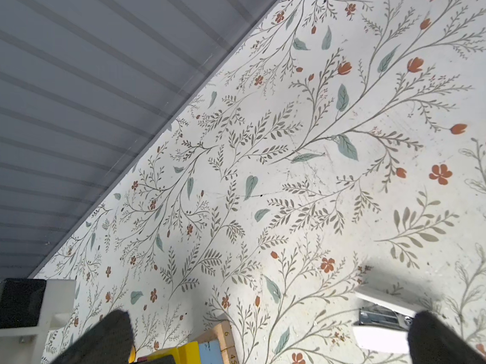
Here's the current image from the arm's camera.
(1) Left or right of the gripper: the tower seen at (214,354)?
Solution: Left
(2) Is the tower seen at (214,354) beyond where the jaws end up after a 200 millimetres advance along their pointing direction? True or false?
Solution: False
